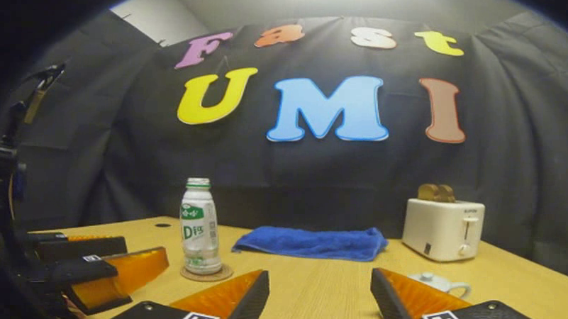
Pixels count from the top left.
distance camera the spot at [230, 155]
around 0.759 m
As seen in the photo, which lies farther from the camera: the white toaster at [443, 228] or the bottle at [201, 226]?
the white toaster
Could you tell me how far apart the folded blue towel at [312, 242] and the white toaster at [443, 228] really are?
around 0.318 m
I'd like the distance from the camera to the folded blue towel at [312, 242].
around 0.473 m
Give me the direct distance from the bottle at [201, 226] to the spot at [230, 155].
around 0.491 m
